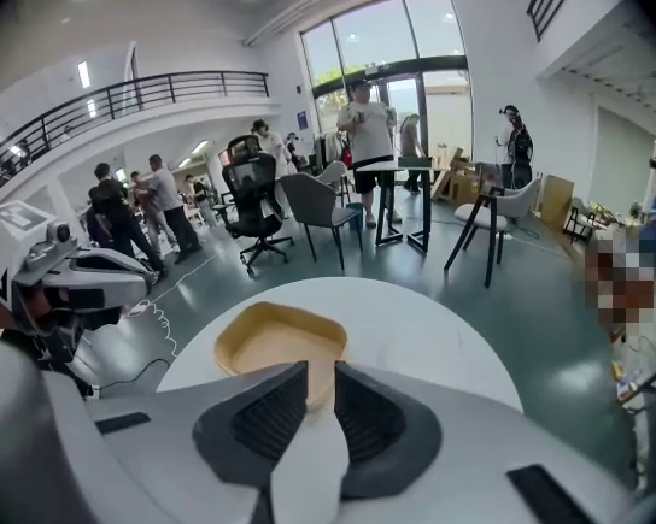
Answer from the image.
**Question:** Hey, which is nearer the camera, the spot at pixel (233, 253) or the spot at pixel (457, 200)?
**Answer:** spot at pixel (233, 253)

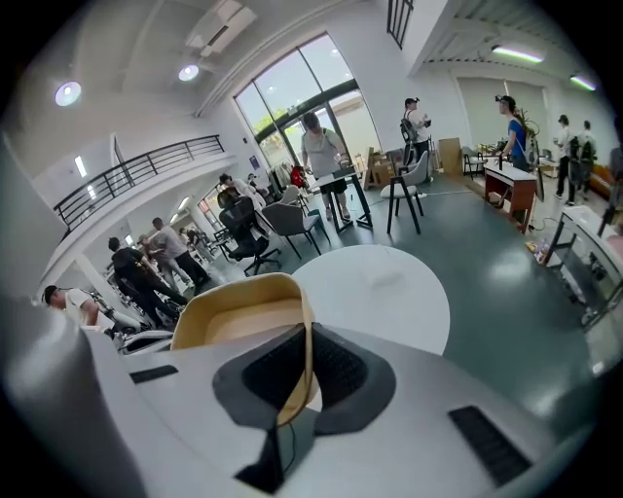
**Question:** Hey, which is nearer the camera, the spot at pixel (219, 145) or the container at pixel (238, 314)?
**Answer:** container at pixel (238, 314)

